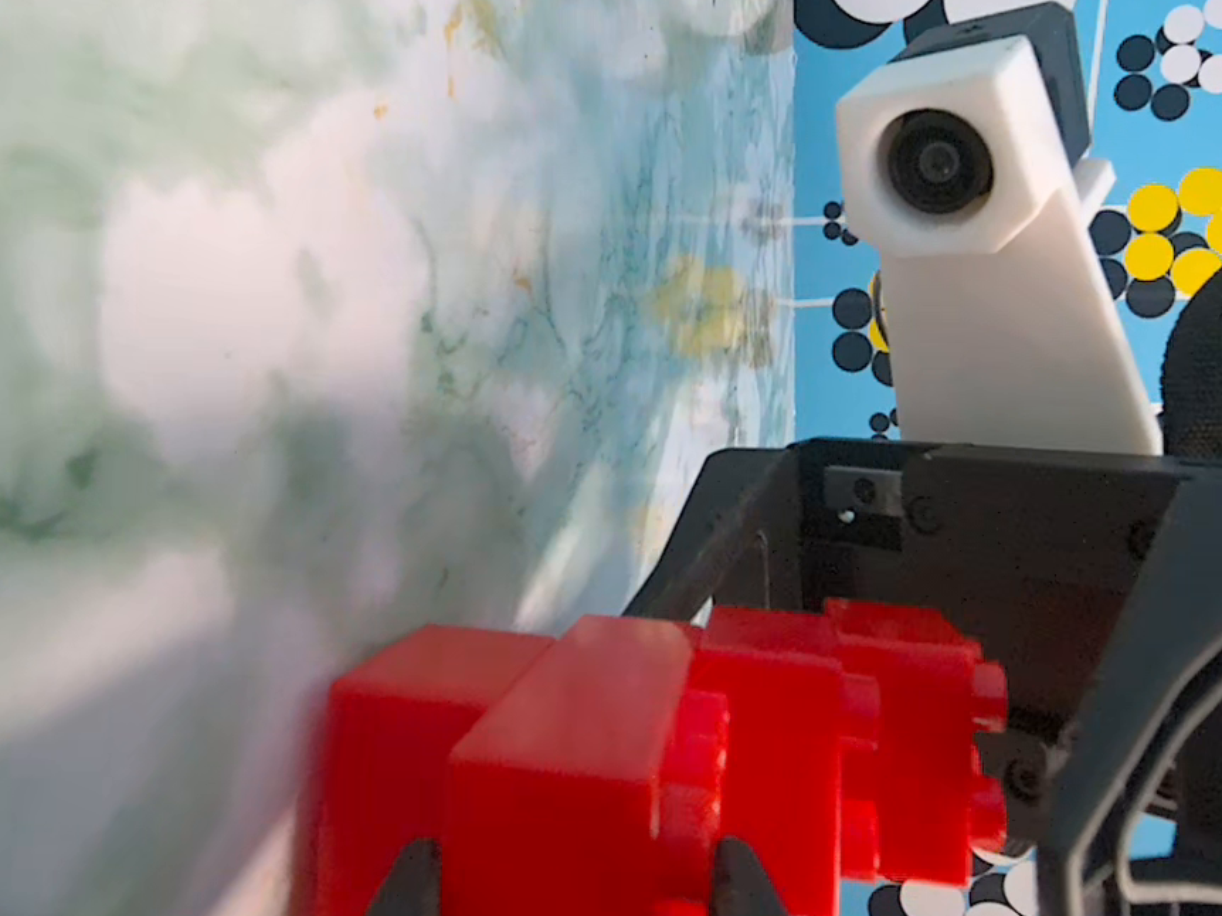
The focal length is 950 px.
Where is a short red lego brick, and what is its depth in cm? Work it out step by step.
Location: (553, 790)
Endpoints: (443, 867), (659, 900)
Size in the image = sqrt((659 - 443)**2 + (900 - 867)**2) = 219 px
Actual size ~ 2.0 cm
Distance = focal length * actual size / size in the image = 950 * 2.0 / 219 = 8.7 cm
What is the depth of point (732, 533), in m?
0.19
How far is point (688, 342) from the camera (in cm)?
31.8
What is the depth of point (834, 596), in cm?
21.6
